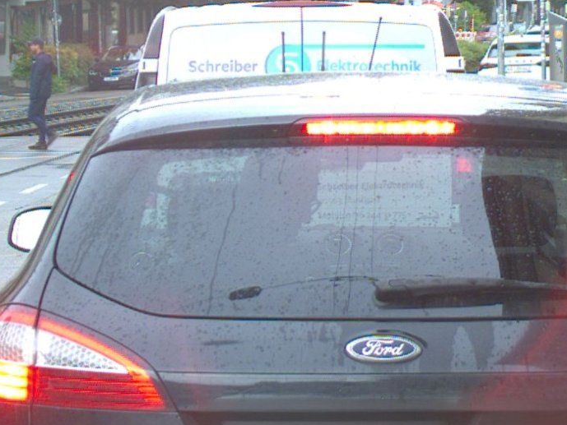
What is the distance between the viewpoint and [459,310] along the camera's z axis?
5273 millimetres

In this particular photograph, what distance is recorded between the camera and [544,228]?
525 cm

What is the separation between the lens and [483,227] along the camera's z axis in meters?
5.33

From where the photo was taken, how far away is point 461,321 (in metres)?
5.27

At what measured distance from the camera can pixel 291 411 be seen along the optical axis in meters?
5.24

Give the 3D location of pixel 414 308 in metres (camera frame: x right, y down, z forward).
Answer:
(0.24, 0.18, 5.21)

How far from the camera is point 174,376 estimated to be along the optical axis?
17.6 feet

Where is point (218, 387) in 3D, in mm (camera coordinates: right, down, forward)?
(-121, 322, 5256)

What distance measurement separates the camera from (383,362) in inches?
207

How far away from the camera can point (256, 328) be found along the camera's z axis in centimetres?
535

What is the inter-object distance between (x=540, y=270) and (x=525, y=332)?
0.13 metres

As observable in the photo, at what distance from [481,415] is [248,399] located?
1.43 feet

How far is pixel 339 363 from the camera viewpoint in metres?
5.35

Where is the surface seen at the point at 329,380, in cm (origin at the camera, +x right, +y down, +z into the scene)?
(9, 31, 526)

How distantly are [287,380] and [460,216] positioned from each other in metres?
0.45
